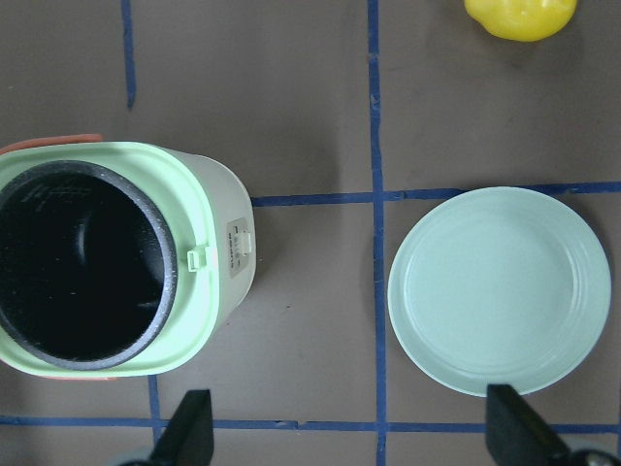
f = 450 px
Where in the image can you see the cooker? column 107, row 261
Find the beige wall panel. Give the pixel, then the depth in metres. I can't answer that: there isn't a beige wall panel in the photo.
Estimate how far from the lens pixel column 2, row 378 is. Give it in metres. about 0.507m
What is the depth value of pixel column 596, row 321 (metres)? about 0.419m
